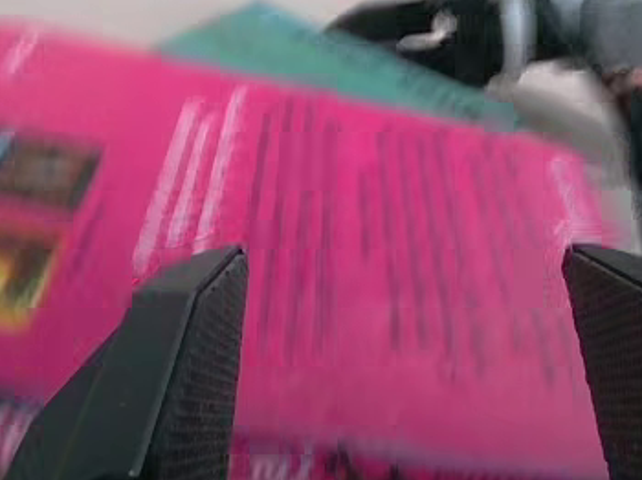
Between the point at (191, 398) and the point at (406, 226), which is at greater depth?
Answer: The point at (406, 226).
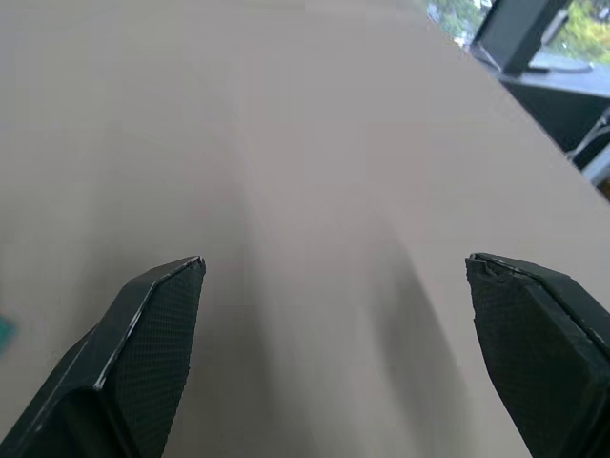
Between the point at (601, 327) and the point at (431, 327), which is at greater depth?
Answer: The point at (431, 327).
